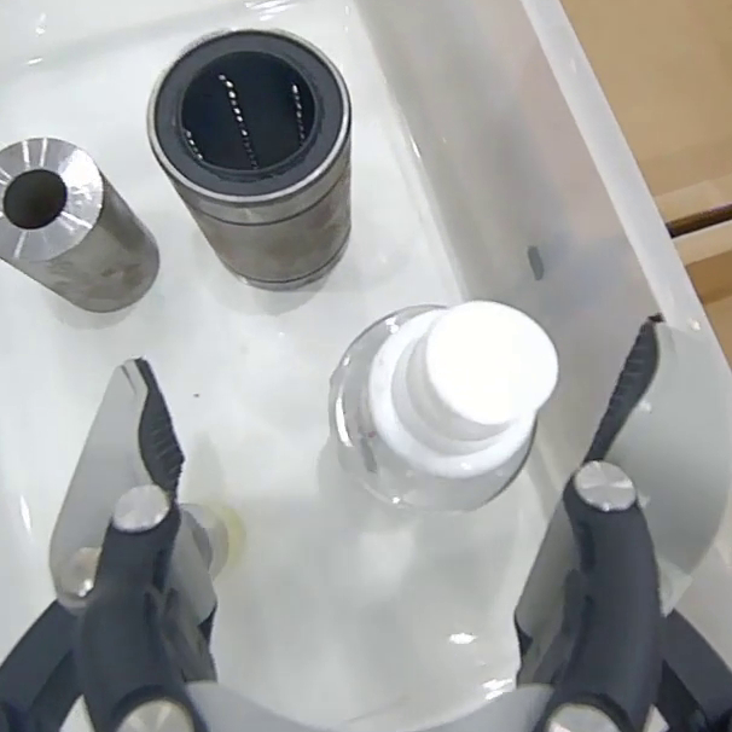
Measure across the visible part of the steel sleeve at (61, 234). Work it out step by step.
True size ≈ 3.6 cm
Endpoints: (33, 279), (101, 172)
Apparent size = √((101 − 33)² + (279 − 172)²) = 127 px
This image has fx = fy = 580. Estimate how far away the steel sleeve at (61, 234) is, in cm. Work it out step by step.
Distance = focal length × true size / apparent size = 580 × 3.6 / 127 = 16.4 cm
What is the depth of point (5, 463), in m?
0.189
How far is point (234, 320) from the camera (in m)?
0.206
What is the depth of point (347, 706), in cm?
18.1
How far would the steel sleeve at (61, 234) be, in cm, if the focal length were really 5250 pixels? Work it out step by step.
Distance = focal length × true size / apparent size = 5250 × 3.6 / 127 = 148.8 cm
